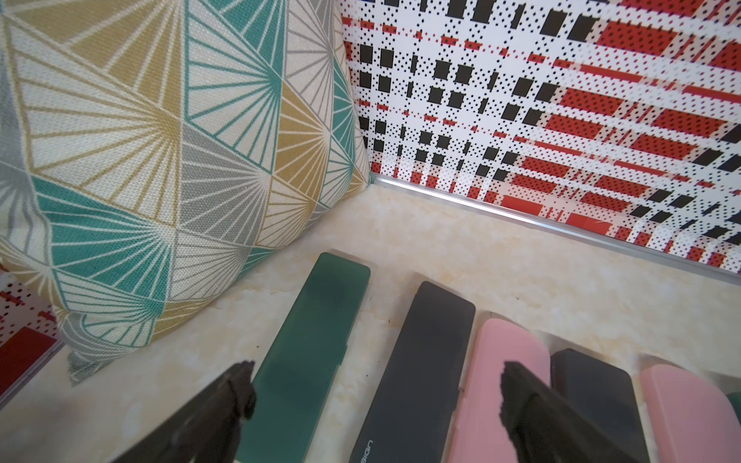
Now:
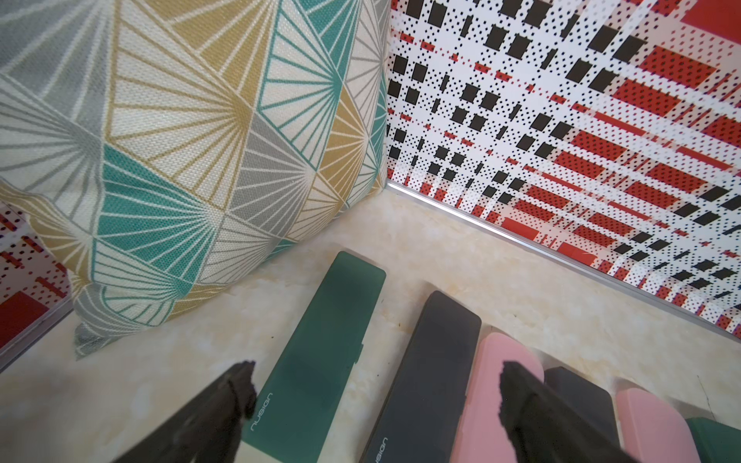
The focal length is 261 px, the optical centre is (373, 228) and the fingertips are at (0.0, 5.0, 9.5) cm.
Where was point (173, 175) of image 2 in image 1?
[110, 198]
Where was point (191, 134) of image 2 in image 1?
[118, 154]
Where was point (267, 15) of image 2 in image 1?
[174, 21]
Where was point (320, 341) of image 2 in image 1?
[302, 346]
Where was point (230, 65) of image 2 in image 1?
[145, 78]
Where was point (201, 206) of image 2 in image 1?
[148, 225]
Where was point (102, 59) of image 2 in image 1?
[6, 93]
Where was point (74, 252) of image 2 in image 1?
[42, 285]
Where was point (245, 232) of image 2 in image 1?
[206, 245]
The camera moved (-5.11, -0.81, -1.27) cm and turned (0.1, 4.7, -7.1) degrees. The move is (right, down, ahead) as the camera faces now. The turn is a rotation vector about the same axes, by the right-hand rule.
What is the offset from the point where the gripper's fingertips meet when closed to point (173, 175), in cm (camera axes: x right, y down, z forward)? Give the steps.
Same point in image 1: (110, 198)
Lens distortion: small
With the camera's turn undone = (110, 198) rotated by (-0.1, -4.7, 7.1) degrees = (69, 159)
Shift in x = 69 − 173 = -104 px
Pixels from centre = 69 − 373 = -304 px
Depth = (focal length × move right − pixels from centre × move ahead) / shift = (261 × (-5.11) − (-304) × (-1.27)) / (-104) = (-1333.71 − 386.08) / (-104) = -1719.79 / (-104) = 16.5 cm
Right of the camera ≈ -12.8 cm
Down from the camera ≈ -3.1 cm
Offset = (right, down, depth) − fingertips = (-12.8, -3.1, 16.5) − (0.0, 5.0, 9.5) = (-12.8, -8.1, 7.0) cm
Would closing now pinch that exact spot? no
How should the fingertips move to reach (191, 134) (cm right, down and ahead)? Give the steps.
Same point in image 1: (118, 154)
Lens distortion: small
With the camera's turn undone = (118, 154) rotated by (-0.1, -4.7, 7.1) degrees = (85, 113)
Shift in x = 85 − 191 = -106 px
Pixels from centre = 85 − 373 = -288 px
Depth = (focal length × move right − pixels from centre × move ahead) / shift = (261 × (-5.11) − (-288) × (-1.27)) / (-106) = (-1333.71 − 365.76) / (-106) = -1699.47 / (-106) = 16.0 cm
Right of the camera ≈ -11.2 cm
Down from the camera ≈ -5.4 cm
Offset = (right, down, depth) − fingertips = (-11.2, -5.4, 16.0) − (0.0, 5.0, 9.5) = (-11.2, -10.4, 6.5) cm
Would closing now pinch that exact spot? no
